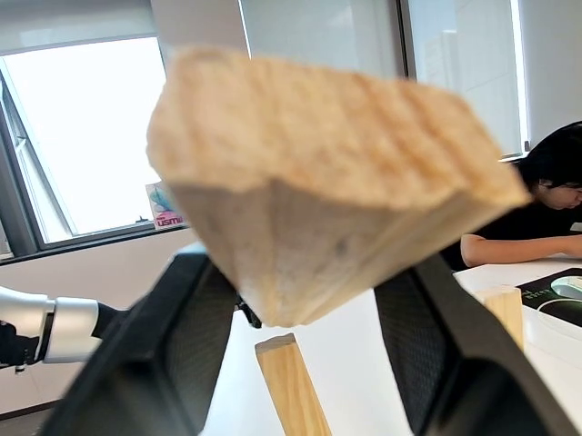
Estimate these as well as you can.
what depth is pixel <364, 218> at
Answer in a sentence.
Pixel <364, 218> has a depth from the camera of 0.049 m.

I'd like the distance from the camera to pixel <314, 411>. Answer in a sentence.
The image puts pixel <314, 411> at a depth of 0.225 m.

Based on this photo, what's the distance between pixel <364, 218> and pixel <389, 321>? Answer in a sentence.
Measured point to point, pixel <364, 218> and pixel <389, 321> are 0.041 m apart.

